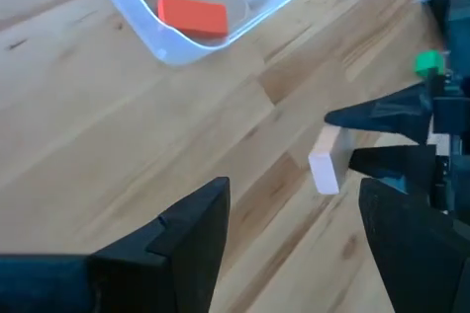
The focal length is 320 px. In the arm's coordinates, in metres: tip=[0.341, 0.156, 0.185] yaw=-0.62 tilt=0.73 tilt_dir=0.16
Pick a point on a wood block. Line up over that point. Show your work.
Wood block: pixel (197, 17)
Where the gripper would land: (159, 188)
Gap right in the picture ~ 0.020 m
Gap up in the picture ~ 0.153 m
Picture right, in the arm's axes = (cos(yaw), sin(yaw)) = (cos(-0.62), sin(-0.62)) = (0.814, -0.581)
Picture up, in the arm's axes = (-sin(yaw), cos(yaw)) = (0.581, 0.814)
Move = gap right * picture right + gap up * picture up = 0.020 * (0.814, -0.581) + 0.153 * (0.581, 0.814) = (0.105, 0.113) m
Goal = tip + move = (0.341, 0.156) + (0.105, 0.113) = (0.446, 0.269) m
Length of the move = sqrt(0.105**2 + 0.113**2) = 0.154 m
Already lined up (within 0.02 m)? 0.154 >= 0.02, so no
